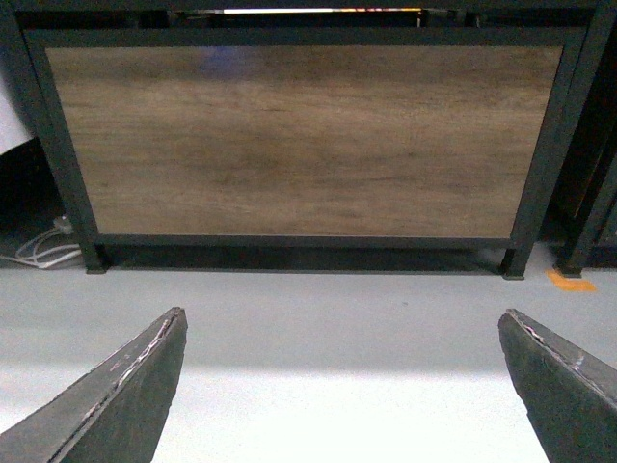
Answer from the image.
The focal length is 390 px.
<question>i need the depth for the spot at pixel (94, 270)
In m, please.</question>
<answer>0.980m</answer>
<question>Is the spot at pixel (82, 448) or the spot at pixel (405, 65) the nearer one?</question>
<answer>The spot at pixel (82, 448)</answer>
<question>Is the distance from the camera to the spot at pixel (59, 265) greater than the distance to the spot at pixel (588, 200)?</question>
<answer>Yes</answer>
<question>Need depth of the spot at pixel (195, 217) from the camera. In m, please.</question>
<answer>0.868m</answer>
<question>Need depth of the spot at pixel (550, 367) from the camera. In m, please.</question>
<answer>0.081m</answer>
